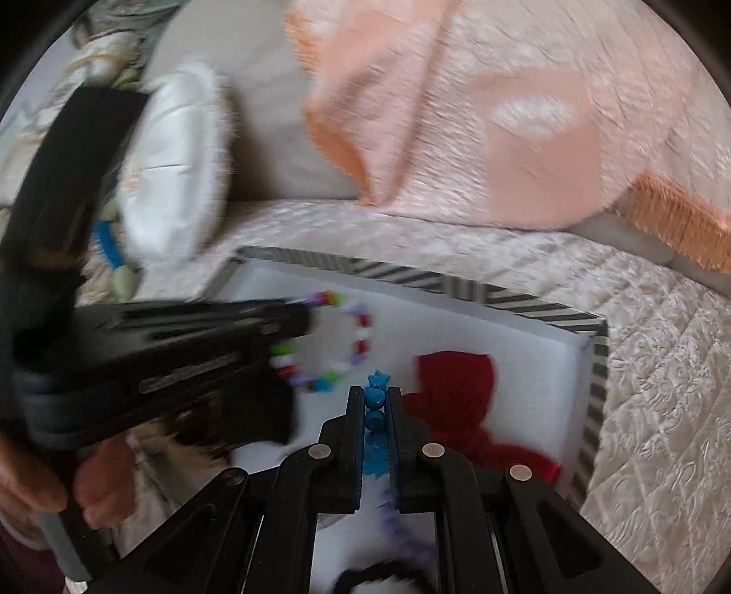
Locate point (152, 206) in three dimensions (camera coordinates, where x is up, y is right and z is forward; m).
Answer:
(0.178, -0.325, 0.304)

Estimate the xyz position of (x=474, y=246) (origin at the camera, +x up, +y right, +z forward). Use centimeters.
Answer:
(7.0, 9.6, 23.4)

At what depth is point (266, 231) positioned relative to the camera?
36.0 cm

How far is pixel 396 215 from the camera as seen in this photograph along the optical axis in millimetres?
290

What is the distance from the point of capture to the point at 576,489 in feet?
0.294

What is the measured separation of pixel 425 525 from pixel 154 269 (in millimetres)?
586

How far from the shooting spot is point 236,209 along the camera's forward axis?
0.449 m

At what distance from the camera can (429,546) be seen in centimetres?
11.5

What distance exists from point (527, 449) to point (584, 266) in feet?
0.542

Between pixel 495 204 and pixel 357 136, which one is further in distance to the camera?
pixel 357 136

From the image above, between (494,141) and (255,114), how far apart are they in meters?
0.331

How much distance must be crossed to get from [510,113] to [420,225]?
0.478 feet

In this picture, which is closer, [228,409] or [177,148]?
[228,409]

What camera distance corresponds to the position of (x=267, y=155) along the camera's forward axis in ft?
1.194

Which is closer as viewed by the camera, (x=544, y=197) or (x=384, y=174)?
(x=544, y=197)

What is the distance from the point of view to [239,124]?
0.316m

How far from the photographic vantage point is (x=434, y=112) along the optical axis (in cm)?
19.1

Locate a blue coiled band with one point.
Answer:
(375, 411)
